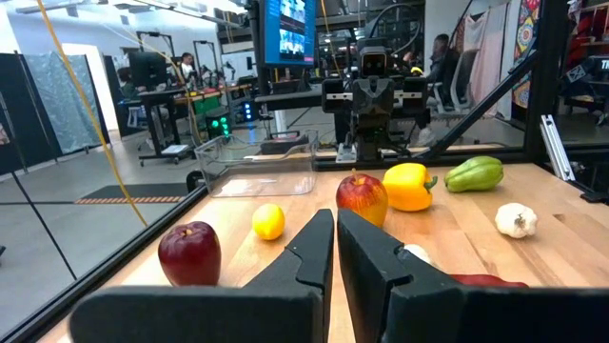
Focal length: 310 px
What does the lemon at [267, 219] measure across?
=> about 4.8 cm
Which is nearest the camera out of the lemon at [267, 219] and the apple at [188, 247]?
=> the apple
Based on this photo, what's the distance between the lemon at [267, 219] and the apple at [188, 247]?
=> about 14.3 cm
